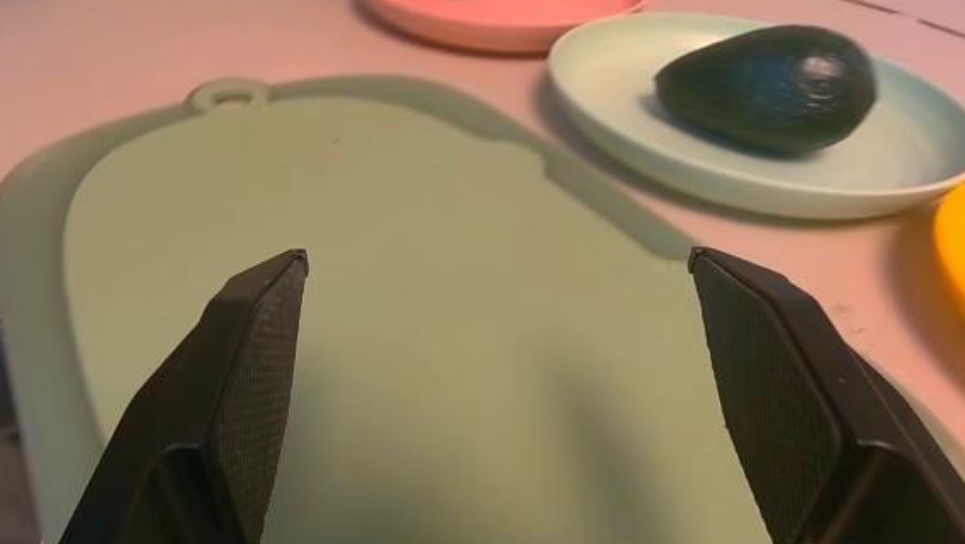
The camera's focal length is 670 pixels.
> What distance is the avocado from the camera at, in cm? Digits only.
26
> Hey, how wide's the avocado, in cm? Digits only.
5
